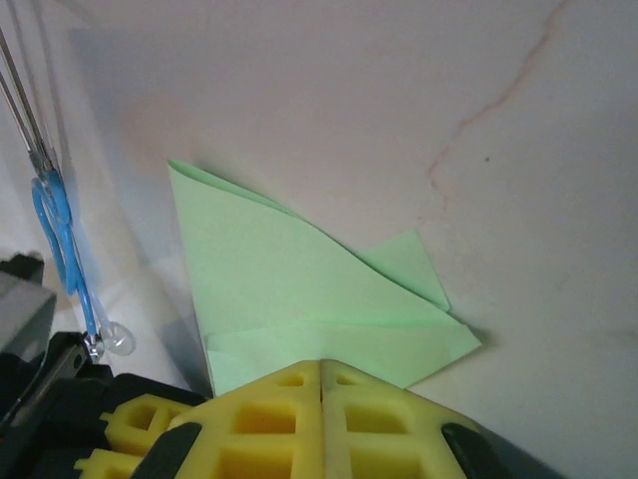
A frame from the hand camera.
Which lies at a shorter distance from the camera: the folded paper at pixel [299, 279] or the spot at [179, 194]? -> The folded paper at pixel [299, 279] sits closer.
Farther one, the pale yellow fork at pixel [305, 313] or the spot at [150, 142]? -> This image doesn't seem to have a pale yellow fork in it.
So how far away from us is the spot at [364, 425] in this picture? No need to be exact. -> The spot at [364, 425] sits about 73 mm away.
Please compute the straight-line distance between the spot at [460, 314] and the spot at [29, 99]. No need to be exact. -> Best guess: 381 mm.
